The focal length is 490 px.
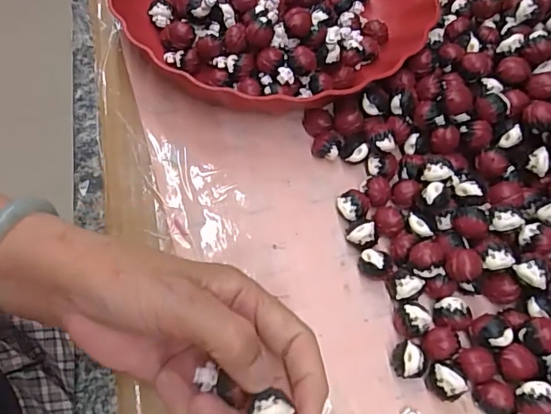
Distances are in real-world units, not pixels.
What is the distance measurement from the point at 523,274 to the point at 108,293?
0.23m

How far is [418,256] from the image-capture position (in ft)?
0.99

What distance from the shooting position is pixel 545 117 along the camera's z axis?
33.0 centimetres

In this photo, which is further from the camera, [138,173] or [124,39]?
[124,39]

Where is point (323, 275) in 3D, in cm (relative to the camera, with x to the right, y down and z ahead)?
(2.9, 4.3, 31.9)

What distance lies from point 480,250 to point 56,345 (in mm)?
295

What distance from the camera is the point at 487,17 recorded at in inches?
16.21

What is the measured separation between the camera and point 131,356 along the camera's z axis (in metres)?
0.24

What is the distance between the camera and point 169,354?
24.8 centimetres

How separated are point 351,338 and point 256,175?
12.3 centimetres

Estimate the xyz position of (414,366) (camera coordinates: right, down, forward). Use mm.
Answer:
(75, 87, 287)

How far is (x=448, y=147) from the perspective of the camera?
0.34 metres

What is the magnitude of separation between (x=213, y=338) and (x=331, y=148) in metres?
0.18

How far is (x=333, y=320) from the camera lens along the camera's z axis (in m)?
0.31

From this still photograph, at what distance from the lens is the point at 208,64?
1.185 ft

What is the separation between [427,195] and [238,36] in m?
0.17

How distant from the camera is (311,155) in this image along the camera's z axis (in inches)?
13.99

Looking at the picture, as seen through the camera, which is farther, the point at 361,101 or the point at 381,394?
the point at 361,101

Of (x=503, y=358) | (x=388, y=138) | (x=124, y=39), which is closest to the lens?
(x=503, y=358)

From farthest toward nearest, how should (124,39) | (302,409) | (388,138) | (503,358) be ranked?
1. (124,39)
2. (388,138)
3. (503,358)
4. (302,409)

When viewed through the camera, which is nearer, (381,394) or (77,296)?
(77,296)

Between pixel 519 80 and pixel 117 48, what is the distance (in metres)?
0.29

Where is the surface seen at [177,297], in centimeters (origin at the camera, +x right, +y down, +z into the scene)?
(-4.3, 3.9, 21.1)
